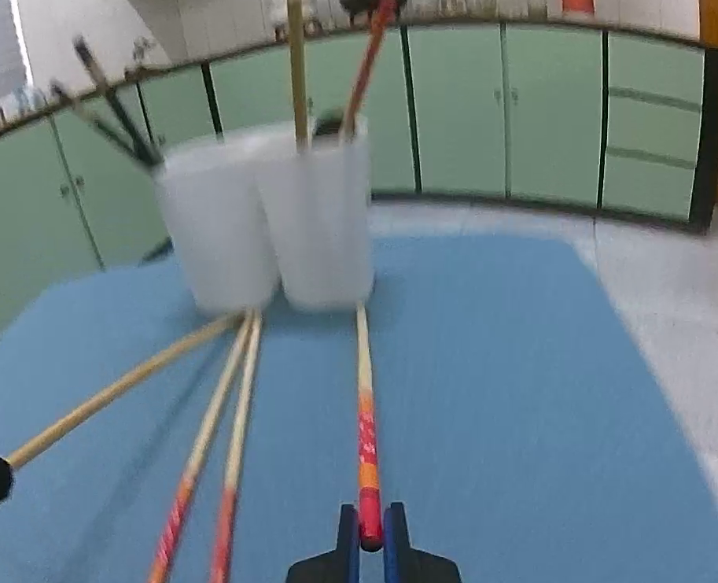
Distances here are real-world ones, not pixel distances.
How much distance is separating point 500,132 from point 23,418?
1.811 meters

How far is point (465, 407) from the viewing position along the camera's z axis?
24.7 centimetres

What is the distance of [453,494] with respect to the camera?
0.199 m

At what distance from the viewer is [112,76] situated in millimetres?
2113

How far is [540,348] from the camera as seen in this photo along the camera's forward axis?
284mm

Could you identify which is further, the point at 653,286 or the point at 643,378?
the point at 653,286

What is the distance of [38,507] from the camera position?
0.216 m

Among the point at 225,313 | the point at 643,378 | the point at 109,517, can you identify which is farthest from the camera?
the point at 225,313

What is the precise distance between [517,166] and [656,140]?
22.25 inches

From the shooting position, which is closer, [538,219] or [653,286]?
[653,286]

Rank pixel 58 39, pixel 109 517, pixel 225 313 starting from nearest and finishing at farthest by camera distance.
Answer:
pixel 109 517 < pixel 225 313 < pixel 58 39

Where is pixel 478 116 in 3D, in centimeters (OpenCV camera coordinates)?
(44.9, -69.4, 175.8)

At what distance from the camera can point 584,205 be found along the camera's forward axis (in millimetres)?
1759

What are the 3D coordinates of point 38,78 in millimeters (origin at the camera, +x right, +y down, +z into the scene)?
(-1442, -1075, 1719)

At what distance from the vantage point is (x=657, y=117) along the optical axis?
1457mm

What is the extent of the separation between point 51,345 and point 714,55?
78.22 inches

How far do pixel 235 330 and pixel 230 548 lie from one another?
0.185 metres

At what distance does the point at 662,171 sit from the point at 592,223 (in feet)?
1.192

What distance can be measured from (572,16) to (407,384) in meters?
1.774

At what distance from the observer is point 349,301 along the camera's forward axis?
353 millimetres

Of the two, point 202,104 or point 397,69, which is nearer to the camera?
point 397,69

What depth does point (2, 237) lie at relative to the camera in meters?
1.231

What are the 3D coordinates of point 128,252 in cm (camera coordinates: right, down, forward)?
(-89.3, -18.4, 174.3)
